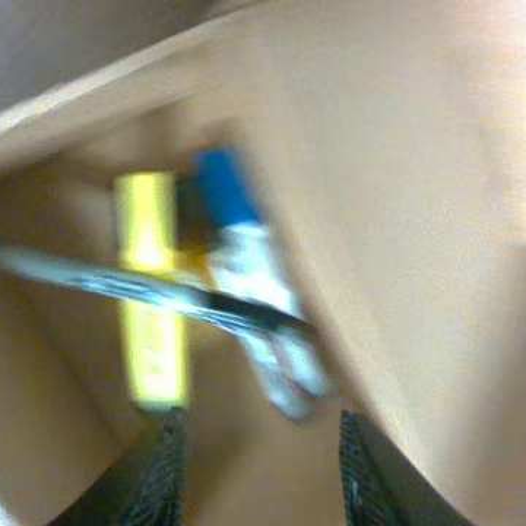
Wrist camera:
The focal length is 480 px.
Input: I need to line up with the blue cap seen at (221, 177). How far sideways?
Output: left: 1 in
Input: Determine if the end effector, advanced 2 in along its pointing direction, would still be short of the yellow highlighter seen at (154, 326). (yes/no)
Output: yes
Input: Forward gap along the gripper's pointing direction between gripper tips and the blue cap seen at (221, 177)?
Output: around 7 in
Input: Determine the left-right offset of the yellow highlighter seen at (154, 326) from the fingertips.
Output: left: 2 in
